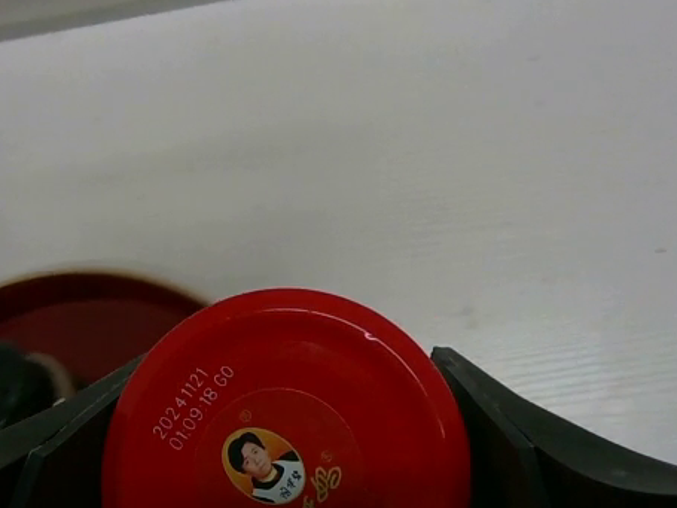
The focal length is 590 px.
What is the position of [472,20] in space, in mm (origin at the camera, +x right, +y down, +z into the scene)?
(85, -149, 384)

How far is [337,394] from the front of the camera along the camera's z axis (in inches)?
3.60

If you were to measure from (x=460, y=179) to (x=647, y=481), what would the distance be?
0.286m

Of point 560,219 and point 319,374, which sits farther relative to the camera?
point 560,219

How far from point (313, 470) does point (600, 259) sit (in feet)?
0.881

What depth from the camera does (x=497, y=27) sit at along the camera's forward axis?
380 millimetres

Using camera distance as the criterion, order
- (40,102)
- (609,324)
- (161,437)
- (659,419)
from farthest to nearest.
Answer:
(40,102), (609,324), (659,419), (161,437)

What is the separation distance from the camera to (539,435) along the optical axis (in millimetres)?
88

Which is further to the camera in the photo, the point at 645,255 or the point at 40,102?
the point at 40,102

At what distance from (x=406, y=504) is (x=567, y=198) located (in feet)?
0.907

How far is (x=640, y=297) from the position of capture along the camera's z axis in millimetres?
304

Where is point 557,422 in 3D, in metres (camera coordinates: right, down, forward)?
(0.036, 0.027, 0.095)

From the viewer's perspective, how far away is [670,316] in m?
0.299

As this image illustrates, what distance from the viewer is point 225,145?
36.6cm

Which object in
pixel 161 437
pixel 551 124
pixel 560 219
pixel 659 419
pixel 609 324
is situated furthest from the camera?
pixel 551 124

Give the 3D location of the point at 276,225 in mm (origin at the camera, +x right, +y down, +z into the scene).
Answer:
(-37, -16, 341)

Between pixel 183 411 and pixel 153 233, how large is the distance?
0.273 m

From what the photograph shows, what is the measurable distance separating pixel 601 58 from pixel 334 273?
0.686 feet

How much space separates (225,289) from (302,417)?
24.5 centimetres

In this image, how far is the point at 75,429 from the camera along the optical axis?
0.090m

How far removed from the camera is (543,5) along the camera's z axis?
0.384m

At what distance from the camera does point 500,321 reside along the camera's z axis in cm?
30.7

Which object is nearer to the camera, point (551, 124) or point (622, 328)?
point (622, 328)
